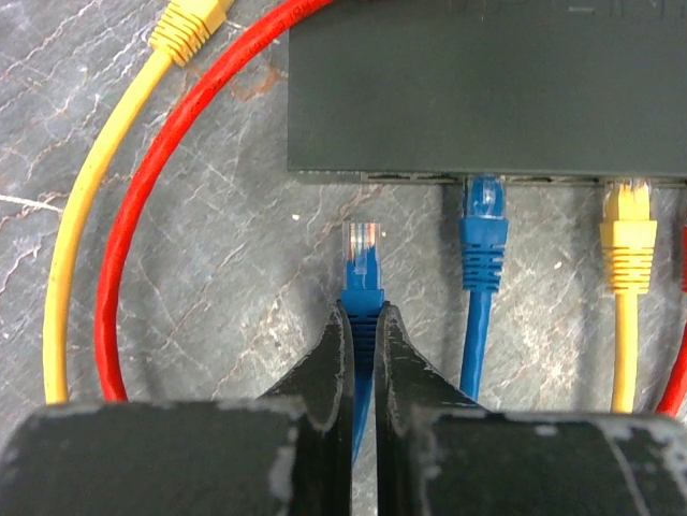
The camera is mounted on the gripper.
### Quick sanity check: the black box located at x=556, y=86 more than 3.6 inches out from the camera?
Yes.

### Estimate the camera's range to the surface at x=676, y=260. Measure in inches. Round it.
6 inches.

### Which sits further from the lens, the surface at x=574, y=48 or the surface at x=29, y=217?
The surface at x=29, y=217.

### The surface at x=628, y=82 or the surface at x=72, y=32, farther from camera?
The surface at x=72, y=32.

